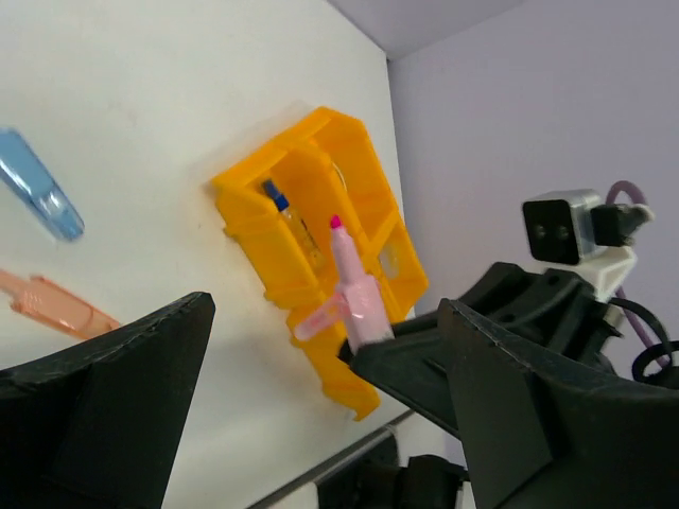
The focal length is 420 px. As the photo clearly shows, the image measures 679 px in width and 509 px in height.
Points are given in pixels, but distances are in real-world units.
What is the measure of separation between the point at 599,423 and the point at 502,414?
0.036 meters

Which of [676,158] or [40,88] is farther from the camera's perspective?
[676,158]

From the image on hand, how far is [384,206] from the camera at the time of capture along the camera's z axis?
23.73 inches

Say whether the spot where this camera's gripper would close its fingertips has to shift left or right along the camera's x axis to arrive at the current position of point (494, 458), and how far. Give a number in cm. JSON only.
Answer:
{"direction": "right", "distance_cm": 4.2}

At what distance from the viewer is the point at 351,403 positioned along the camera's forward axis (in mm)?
536

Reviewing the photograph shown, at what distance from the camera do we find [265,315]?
0.476 m

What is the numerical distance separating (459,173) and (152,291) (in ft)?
2.024

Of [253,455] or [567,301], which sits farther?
[253,455]

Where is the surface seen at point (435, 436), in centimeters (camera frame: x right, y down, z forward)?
(18.2, 33.8, 78.7)

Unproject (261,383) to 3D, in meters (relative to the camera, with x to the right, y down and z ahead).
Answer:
(-0.086, 0.138, 0.458)

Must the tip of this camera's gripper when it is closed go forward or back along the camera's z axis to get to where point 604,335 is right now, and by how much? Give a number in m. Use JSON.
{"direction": "forward", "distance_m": 0.057}

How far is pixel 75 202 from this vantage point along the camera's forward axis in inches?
12.75

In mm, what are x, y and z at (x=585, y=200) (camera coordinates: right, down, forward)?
(139, -33, 235)

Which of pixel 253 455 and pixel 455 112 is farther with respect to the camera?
pixel 455 112

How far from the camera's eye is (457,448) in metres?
0.798

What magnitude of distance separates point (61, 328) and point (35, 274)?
43 millimetres

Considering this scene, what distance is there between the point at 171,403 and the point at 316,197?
15.86 inches

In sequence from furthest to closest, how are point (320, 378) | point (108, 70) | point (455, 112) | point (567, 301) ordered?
point (455, 112) → point (320, 378) → point (108, 70) → point (567, 301)

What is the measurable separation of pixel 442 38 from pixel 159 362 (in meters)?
0.888

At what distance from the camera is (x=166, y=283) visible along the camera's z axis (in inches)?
14.91

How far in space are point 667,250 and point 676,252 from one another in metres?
0.010

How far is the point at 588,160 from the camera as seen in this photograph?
678mm

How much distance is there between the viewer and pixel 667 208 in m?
0.617

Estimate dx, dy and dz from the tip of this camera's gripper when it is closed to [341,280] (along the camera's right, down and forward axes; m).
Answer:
(0.007, -0.006, 0.048)

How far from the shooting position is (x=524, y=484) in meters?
0.080

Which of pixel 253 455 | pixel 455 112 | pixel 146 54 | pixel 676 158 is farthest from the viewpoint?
pixel 455 112

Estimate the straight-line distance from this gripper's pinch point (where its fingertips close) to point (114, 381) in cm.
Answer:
7.5
